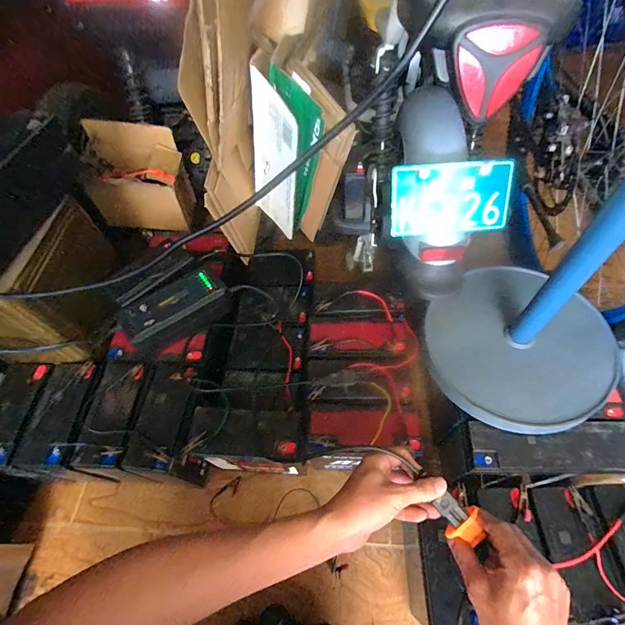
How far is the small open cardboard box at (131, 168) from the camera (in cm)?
74.1
